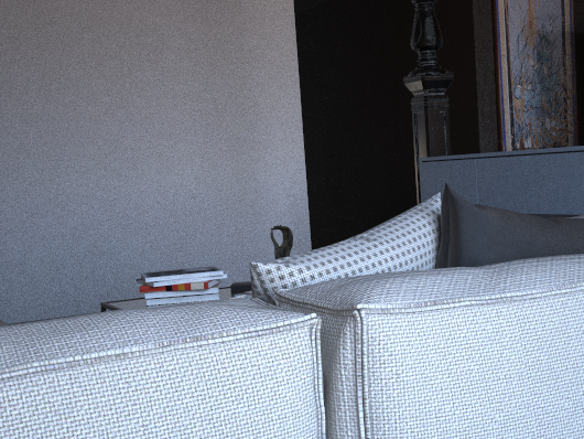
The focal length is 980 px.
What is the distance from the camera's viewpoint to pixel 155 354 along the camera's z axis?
1.15 m

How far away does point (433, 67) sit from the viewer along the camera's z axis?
511cm

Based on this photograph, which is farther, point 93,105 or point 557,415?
point 93,105

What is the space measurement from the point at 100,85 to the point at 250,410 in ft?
17.8

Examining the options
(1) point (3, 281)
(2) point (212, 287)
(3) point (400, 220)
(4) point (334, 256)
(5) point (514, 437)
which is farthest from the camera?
(1) point (3, 281)

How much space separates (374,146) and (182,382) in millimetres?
8029

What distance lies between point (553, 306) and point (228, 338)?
1.64 feet

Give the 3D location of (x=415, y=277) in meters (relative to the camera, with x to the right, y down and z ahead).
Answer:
(0.18, 0.08, 1.39)

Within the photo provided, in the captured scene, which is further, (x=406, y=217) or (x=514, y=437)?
(x=406, y=217)

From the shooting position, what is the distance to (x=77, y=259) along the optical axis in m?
6.30

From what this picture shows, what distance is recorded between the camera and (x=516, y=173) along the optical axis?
4167 mm

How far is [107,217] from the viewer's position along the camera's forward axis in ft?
20.9

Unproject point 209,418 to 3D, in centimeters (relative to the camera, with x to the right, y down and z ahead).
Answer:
(-10, 24, 116)

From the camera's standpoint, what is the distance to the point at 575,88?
7895 millimetres

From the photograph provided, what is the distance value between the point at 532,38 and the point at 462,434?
685 centimetres

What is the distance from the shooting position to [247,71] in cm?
677

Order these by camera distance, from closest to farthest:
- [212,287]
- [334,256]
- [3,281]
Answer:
[334,256] → [212,287] → [3,281]

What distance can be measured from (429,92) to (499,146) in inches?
106

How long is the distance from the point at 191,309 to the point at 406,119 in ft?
24.4

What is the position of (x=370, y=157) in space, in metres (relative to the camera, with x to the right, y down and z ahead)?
(0.74, -0.58, 9.16)

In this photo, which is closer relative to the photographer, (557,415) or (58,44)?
(557,415)

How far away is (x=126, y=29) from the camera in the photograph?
21.0 ft

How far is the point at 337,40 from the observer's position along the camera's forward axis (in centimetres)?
956
